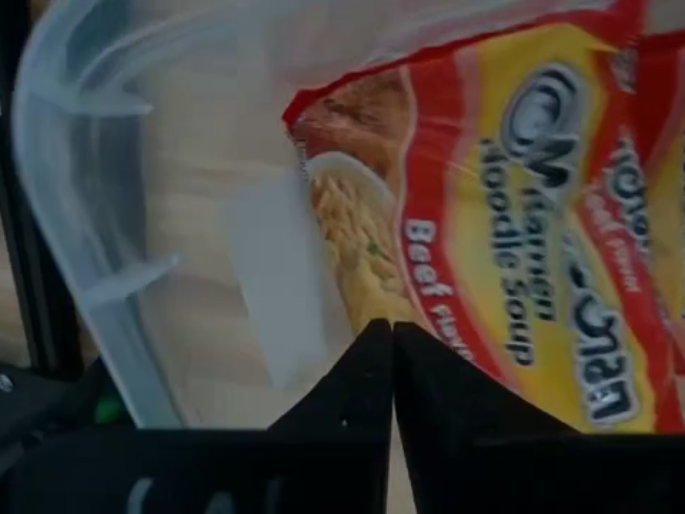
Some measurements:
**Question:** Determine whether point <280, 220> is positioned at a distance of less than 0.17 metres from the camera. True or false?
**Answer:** false

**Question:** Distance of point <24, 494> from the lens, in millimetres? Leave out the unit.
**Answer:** 35

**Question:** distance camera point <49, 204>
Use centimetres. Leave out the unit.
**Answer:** 23.6

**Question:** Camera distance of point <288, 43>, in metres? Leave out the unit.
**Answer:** 0.192

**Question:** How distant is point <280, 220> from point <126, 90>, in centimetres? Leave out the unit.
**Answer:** 9.2

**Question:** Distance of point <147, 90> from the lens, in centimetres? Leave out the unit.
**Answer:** 21.4

